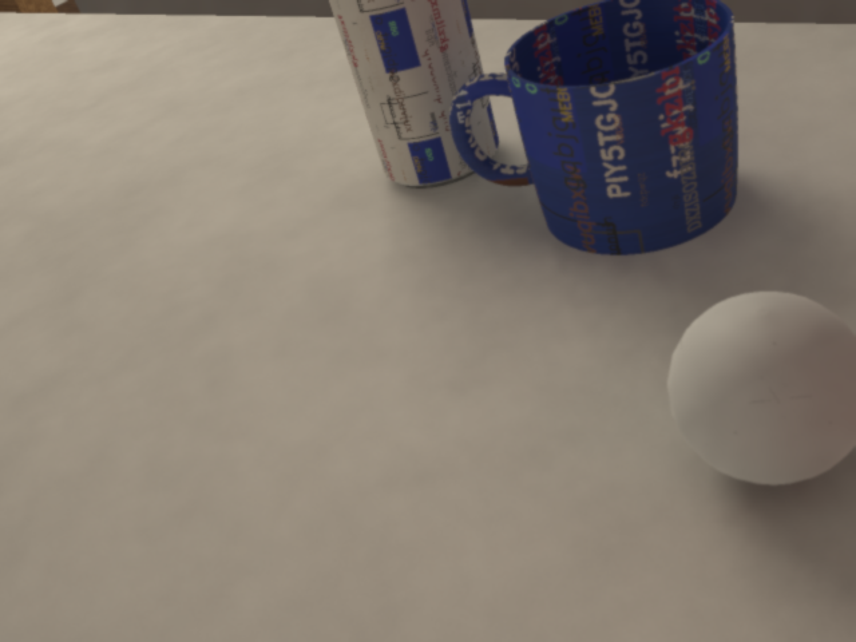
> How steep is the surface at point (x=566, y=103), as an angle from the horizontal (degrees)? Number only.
90
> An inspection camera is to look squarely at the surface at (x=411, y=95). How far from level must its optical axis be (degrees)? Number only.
0
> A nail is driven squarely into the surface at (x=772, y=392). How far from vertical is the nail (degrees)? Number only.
50
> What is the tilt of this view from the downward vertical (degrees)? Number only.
55
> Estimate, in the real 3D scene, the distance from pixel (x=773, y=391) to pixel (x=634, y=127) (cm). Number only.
14.3
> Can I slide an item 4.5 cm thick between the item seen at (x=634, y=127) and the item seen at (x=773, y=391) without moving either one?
yes
